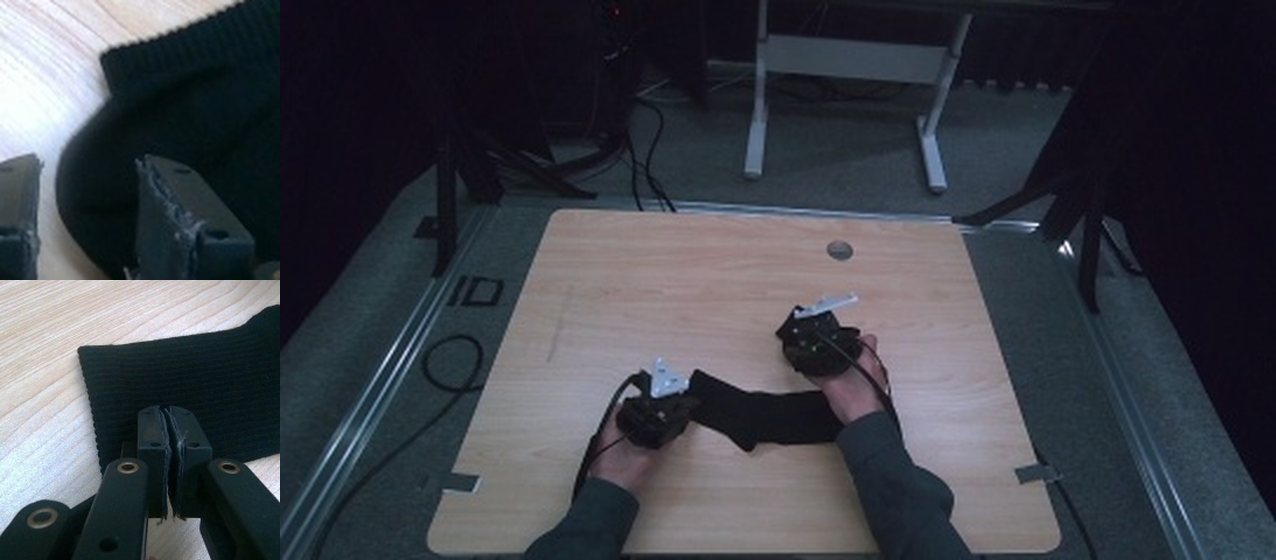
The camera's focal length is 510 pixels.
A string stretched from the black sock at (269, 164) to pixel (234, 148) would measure 0.4 inches.
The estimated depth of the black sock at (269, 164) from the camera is 6.0 inches.
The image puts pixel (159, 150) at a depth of 5.9 inches.
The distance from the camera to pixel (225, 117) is 6.2 inches.
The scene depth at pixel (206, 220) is 3.2 inches.
